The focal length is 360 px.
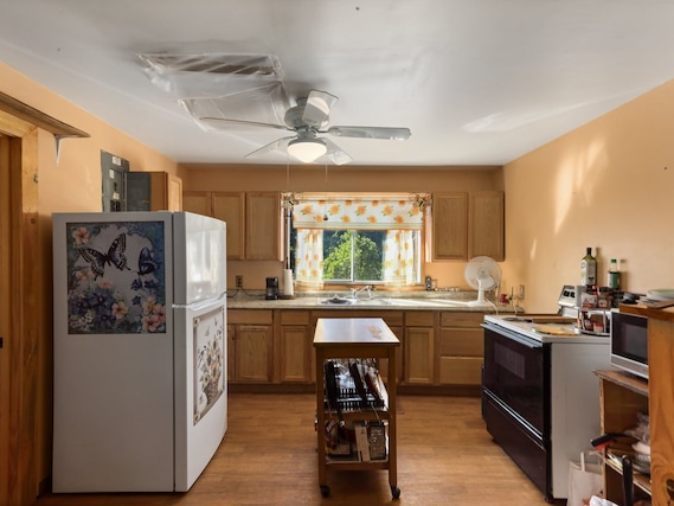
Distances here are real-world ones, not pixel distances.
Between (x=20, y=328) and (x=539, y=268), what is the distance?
12.2ft

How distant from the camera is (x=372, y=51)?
5.36 feet

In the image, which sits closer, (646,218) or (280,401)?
(646,218)

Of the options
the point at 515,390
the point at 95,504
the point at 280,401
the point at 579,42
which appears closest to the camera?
the point at 579,42

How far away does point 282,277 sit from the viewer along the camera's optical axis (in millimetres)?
4021

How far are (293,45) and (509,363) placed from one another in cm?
225

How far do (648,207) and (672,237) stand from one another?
228 mm

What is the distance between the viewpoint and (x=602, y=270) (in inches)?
97.0

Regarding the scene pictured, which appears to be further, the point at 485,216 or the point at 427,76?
the point at 485,216

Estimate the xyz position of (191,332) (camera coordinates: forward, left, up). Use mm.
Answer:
(2013, 835, -454)

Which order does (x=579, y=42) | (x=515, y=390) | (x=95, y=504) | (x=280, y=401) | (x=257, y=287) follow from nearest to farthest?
(x=579, y=42) < (x=95, y=504) < (x=515, y=390) < (x=280, y=401) < (x=257, y=287)

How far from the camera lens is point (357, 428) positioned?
2066mm

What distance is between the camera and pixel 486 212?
382cm

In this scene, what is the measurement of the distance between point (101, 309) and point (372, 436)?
1695 mm

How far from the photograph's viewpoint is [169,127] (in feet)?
8.64

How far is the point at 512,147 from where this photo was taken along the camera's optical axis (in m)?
3.23

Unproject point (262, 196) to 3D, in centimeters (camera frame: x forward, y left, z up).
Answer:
(379, 80, 61)

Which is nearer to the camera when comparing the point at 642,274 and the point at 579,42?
the point at 579,42

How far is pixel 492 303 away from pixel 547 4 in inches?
109

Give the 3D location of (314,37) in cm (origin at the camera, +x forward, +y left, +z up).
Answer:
(152, 10, 92)

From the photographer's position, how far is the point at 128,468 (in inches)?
77.1

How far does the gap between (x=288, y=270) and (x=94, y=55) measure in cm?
264

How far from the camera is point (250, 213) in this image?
379 cm
